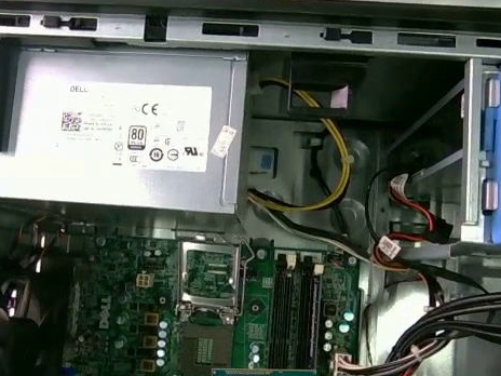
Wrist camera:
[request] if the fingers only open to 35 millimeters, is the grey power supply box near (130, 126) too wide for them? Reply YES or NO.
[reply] YES
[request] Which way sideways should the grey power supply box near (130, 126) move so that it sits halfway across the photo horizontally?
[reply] right
